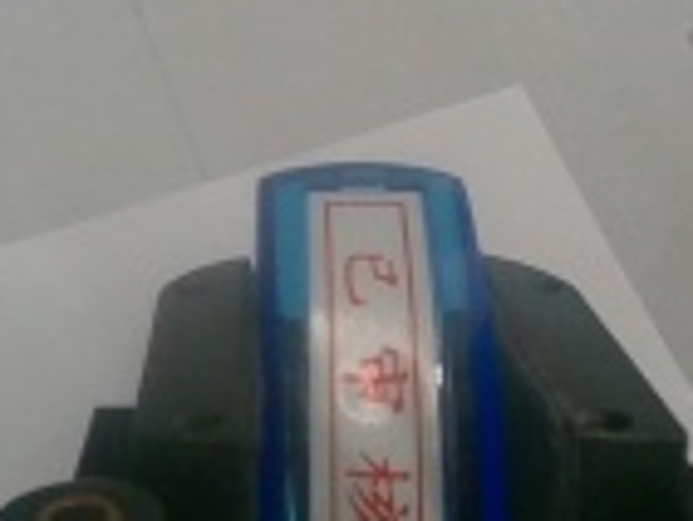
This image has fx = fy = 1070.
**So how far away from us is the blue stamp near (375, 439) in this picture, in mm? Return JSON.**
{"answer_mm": 80}

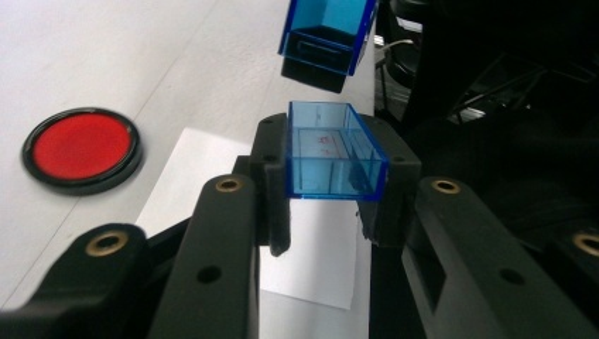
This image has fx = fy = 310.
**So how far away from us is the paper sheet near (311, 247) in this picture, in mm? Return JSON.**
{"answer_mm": 213}

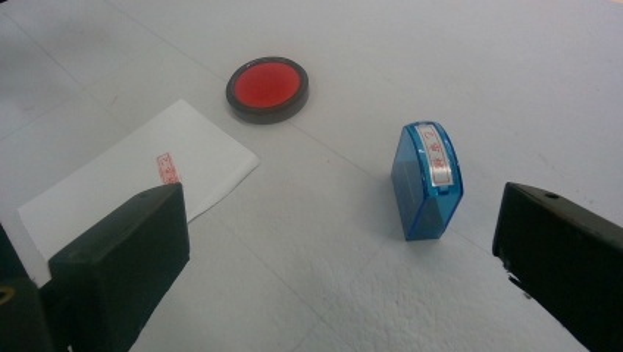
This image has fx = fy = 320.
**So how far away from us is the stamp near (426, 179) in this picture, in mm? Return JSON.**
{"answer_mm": 155}

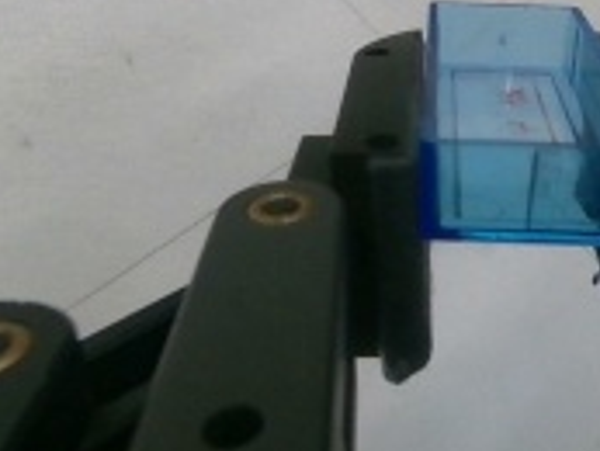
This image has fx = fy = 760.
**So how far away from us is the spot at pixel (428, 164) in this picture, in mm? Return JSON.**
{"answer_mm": 84}

